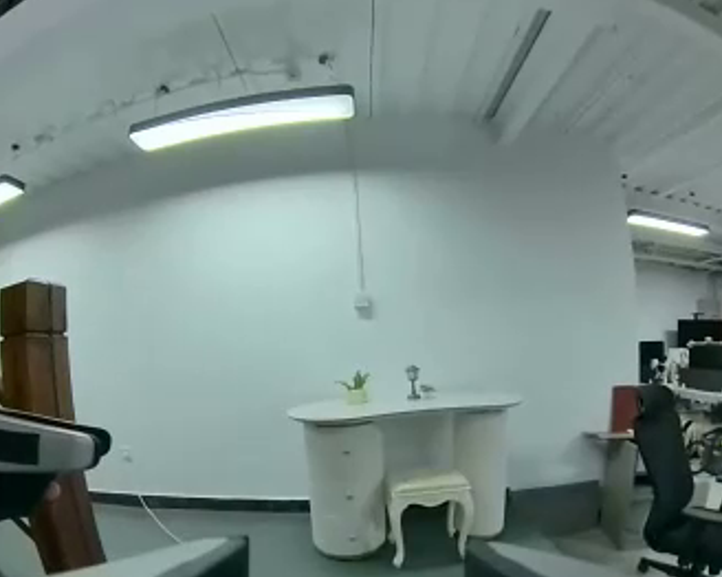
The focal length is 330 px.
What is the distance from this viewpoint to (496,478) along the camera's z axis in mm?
1492

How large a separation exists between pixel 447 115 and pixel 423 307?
4.729 ft

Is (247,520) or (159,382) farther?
(159,382)

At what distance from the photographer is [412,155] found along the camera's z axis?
2.343 meters

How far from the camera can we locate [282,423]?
1988mm

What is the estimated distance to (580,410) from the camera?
2.029 meters

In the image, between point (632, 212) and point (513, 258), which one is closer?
point (513, 258)

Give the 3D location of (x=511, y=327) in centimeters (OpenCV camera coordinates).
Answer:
(100.7, 22.4, 212.8)

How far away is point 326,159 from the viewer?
2329 mm

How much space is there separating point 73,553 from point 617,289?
131.81 inches

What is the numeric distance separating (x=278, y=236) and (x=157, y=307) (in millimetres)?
987

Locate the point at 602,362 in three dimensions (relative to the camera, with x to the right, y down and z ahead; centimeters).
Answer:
(176.0, 44.5, 210.0)

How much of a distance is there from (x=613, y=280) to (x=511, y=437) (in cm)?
140.2

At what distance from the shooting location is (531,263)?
221.7cm

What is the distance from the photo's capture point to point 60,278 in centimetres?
219.9

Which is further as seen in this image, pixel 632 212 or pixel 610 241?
pixel 632 212

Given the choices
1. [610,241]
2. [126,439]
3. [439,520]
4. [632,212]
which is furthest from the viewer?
[632,212]

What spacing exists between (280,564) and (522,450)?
5.662ft

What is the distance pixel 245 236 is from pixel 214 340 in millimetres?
725

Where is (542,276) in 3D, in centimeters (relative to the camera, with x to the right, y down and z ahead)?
(124.8, -12.7, 220.1)

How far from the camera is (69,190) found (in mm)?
2341

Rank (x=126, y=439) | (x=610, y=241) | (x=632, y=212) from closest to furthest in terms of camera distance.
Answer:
(x=126, y=439) < (x=610, y=241) < (x=632, y=212)

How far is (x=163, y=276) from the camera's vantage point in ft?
7.154
